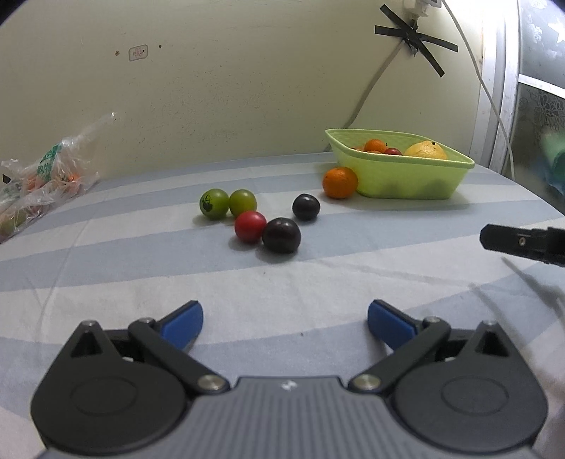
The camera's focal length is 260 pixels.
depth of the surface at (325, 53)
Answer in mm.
about 370 millimetres
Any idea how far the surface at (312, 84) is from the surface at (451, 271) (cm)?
about 38.4 centimetres
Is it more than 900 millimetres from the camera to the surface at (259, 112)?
nope
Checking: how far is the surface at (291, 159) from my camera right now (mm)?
about 426 millimetres
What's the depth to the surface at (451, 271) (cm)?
about 17.7 centimetres
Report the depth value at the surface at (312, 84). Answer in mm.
about 401 millimetres
